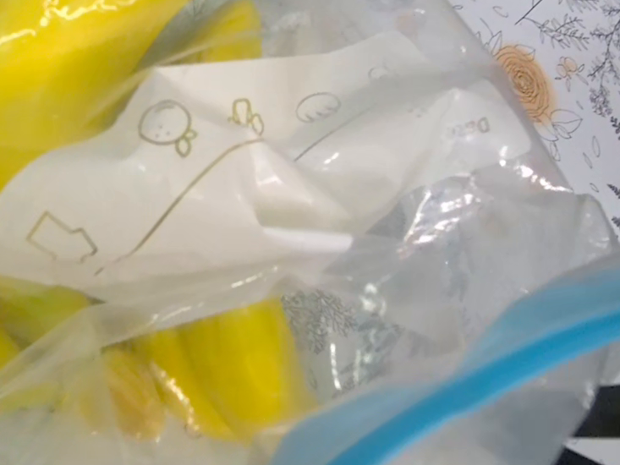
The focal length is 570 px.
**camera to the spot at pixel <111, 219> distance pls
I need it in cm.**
11.3 cm

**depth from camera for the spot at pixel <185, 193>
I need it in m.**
0.116 m

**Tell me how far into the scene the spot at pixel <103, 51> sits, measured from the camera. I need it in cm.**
12.3 cm

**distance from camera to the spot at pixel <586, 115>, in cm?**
35.7 cm

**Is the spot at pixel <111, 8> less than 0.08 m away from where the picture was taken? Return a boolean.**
false

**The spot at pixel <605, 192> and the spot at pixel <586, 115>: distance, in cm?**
4.5 cm

